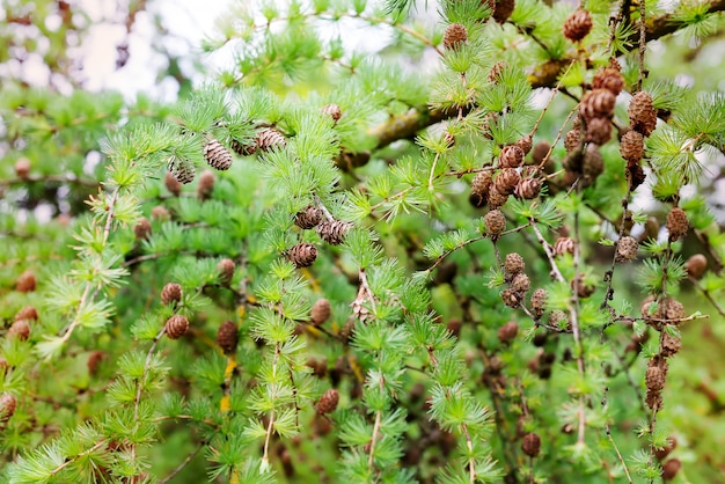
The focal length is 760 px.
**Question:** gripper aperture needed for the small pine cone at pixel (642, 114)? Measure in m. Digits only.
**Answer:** 0.019

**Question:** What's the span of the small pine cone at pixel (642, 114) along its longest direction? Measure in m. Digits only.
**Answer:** 0.031

